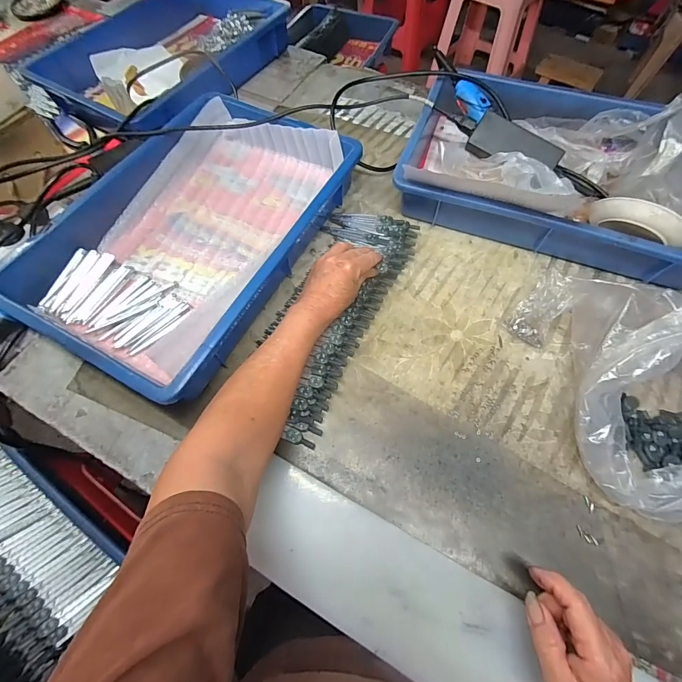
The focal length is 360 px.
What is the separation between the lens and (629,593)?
13.54 inches

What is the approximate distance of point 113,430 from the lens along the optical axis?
422 millimetres

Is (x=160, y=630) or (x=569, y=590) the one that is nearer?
(x=160, y=630)

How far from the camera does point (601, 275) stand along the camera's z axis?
0.489 metres

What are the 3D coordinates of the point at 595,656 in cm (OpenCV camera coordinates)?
(18.3, 22.2, 27.0)

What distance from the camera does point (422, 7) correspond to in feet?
4.689

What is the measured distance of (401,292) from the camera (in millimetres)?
489

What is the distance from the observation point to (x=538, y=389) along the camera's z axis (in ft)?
1.404

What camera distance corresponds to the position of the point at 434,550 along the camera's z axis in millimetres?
363

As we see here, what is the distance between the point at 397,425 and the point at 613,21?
2557 mm

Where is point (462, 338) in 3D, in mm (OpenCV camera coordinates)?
(159, -6, 459)

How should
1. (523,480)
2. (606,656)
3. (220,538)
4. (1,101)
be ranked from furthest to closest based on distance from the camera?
(1,101), (523,480), (606,656), (220,538)

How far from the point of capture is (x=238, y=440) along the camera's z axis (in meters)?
0.307

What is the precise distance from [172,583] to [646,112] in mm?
740

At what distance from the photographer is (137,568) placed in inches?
8.72

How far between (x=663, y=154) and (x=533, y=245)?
0.572 ft

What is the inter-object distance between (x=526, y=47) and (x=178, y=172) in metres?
1.720

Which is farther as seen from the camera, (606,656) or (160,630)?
(606,656)

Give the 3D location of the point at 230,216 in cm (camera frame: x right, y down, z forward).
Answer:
(-16.6, -19.2, 53.4)

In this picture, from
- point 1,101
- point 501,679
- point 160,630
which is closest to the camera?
point 160,630

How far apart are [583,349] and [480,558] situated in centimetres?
25.6

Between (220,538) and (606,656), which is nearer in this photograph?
(220,538)

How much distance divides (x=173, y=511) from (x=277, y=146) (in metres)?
0.529
